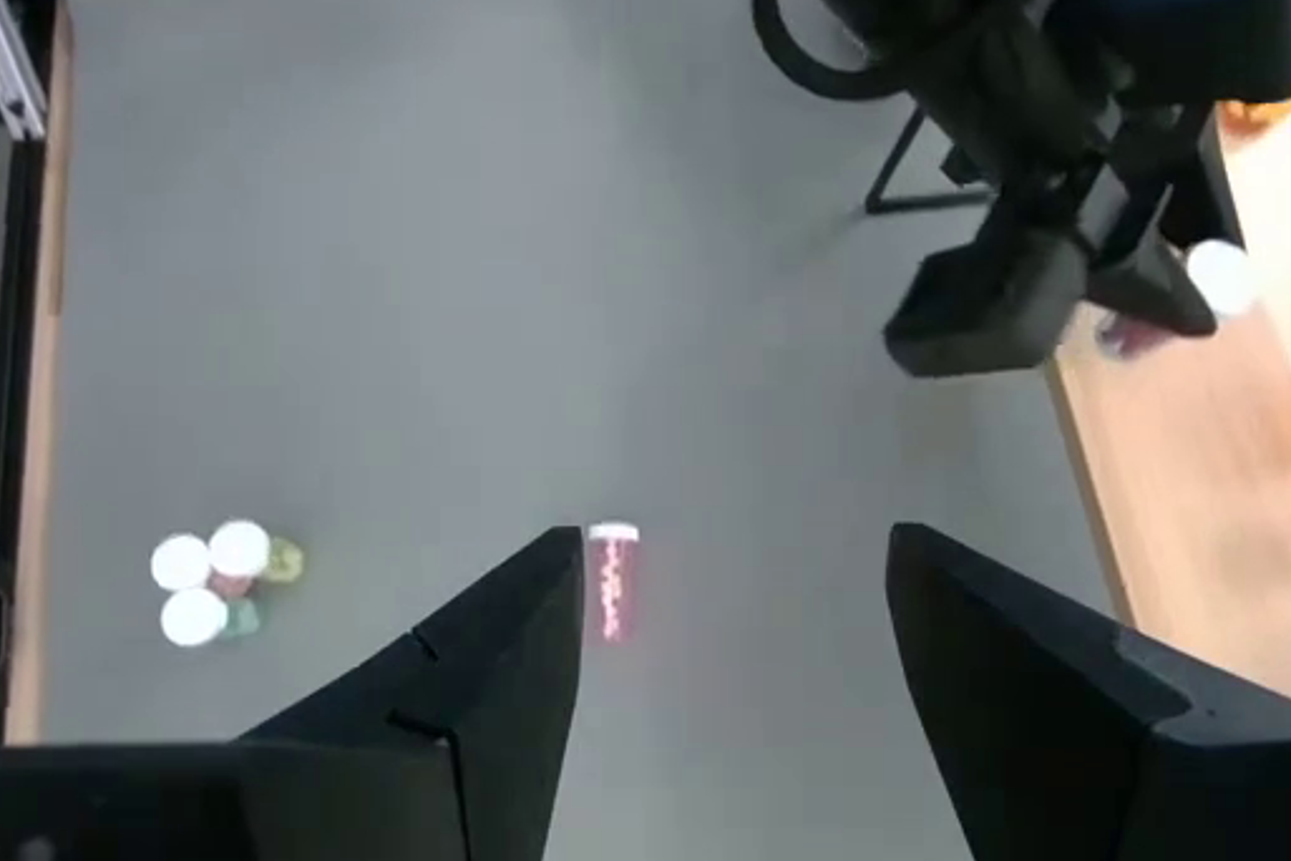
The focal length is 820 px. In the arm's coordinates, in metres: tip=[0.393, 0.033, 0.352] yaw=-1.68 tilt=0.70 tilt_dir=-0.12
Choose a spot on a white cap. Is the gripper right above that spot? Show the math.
White cap: at (192, 610)
Where the gripper would land: (687, 683)
Gap right in the picture ≈ -0.236 m
Gap up in the picture ≈ 0.027 m
Picture right, in the arm's axes = (cos(yaw), sin(yaw)) = (cos(-1.68), sin(-1.68)) = (-0.109, -0.994)
Picture up, in the arm's axes = (-sin(yaw), cos(yaw)) = (0.994, -0.109)
Move = gap right × picture right + gap up × picture up = -0.236 × (-0.109, -0.994) + 0.027 × (0.994, -0.109) = (0.053, 0.232) m
New position = tip + move = (0.393, 0.033) + (0.053, 0.232) = (0.446, 0.265) m
Length of the move = √(0.053² + 0.232²) = 0.238 m
Lined up (within 0.02 m)? 0.238 ≥ 0.02, so no
